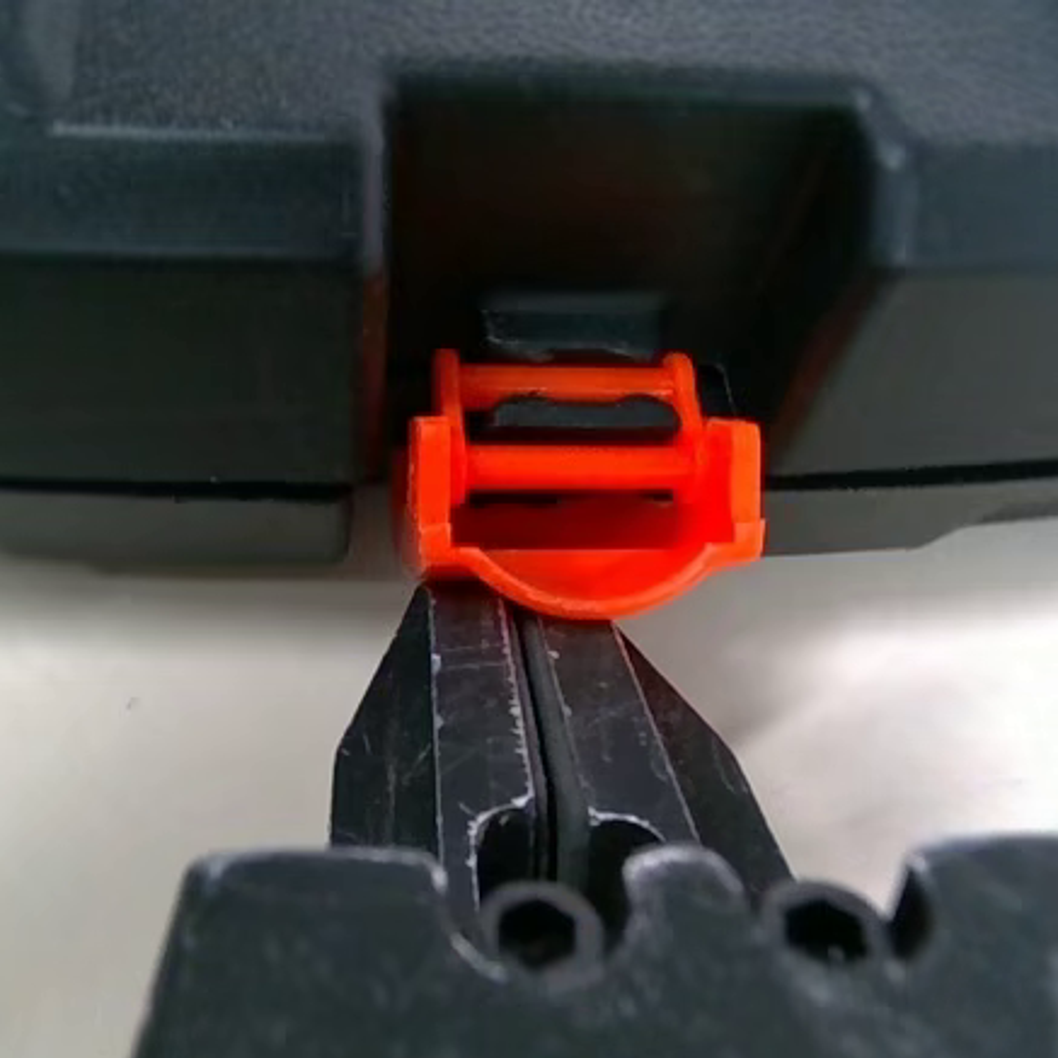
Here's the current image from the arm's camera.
Q: Is the small orange latch more than 0.5 inches in width? Answer in JSON.
A: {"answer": true}
Q: How far off is the small orange latch from whoever took this picture? (in inches) Answer in JSON.
A: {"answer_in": 3.0}
